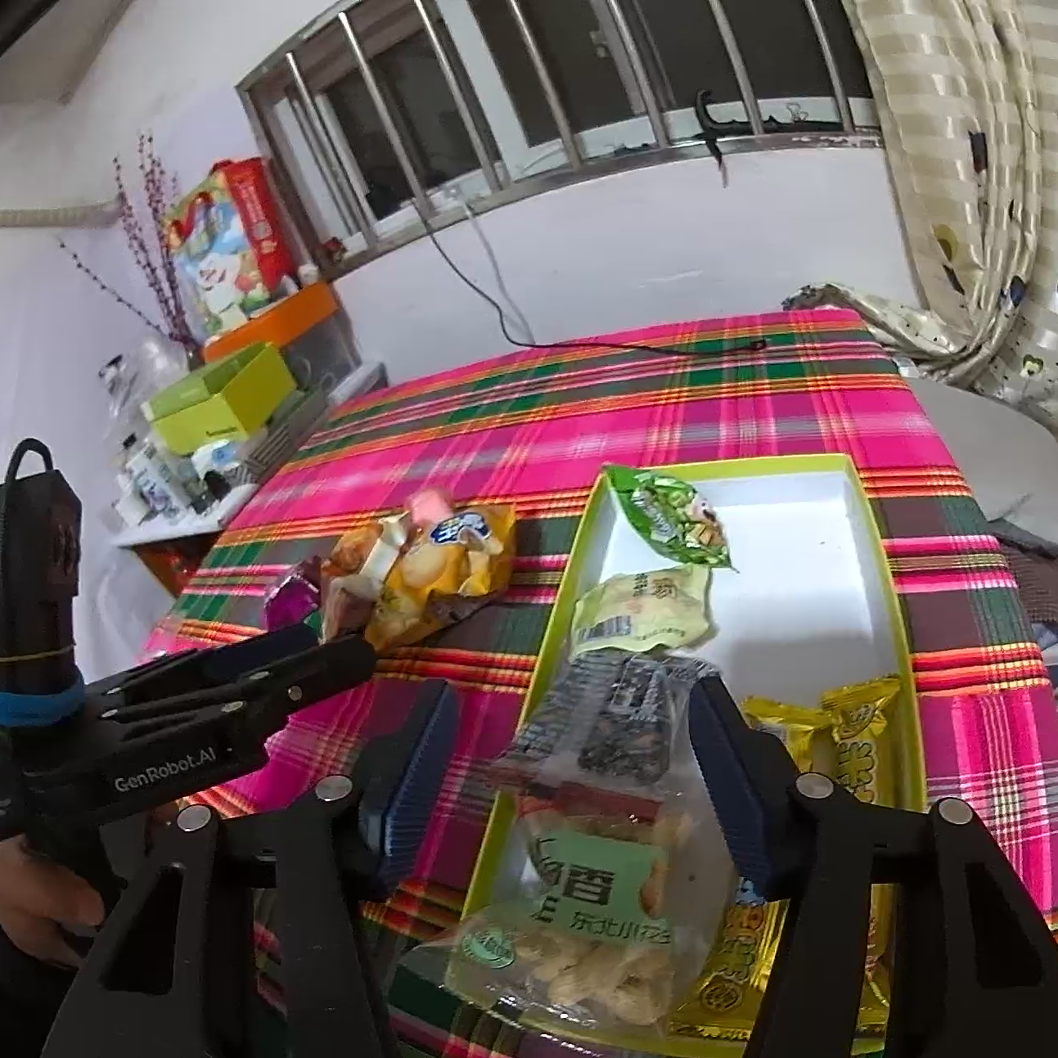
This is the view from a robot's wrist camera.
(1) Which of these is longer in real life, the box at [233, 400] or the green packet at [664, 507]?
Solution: box
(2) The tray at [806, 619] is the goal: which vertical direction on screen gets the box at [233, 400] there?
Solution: down
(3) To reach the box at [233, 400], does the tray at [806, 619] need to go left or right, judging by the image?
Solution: left
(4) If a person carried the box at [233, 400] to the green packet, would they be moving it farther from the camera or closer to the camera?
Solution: closer
